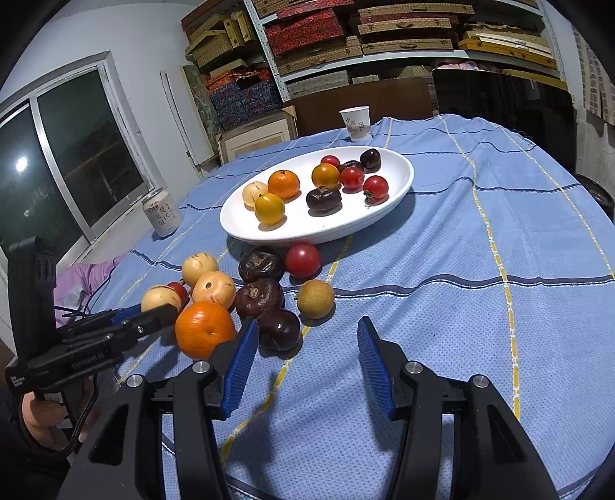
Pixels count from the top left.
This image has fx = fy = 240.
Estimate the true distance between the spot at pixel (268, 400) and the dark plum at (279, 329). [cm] 4.8 cm
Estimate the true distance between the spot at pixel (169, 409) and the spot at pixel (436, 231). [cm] 23.2 cm
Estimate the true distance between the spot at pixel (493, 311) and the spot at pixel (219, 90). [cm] 200.3 cm
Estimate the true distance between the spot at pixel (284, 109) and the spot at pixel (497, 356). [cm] 157.9 cm
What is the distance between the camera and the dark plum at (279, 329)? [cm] 14.6 cm
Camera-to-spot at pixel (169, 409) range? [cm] 6.1 cm
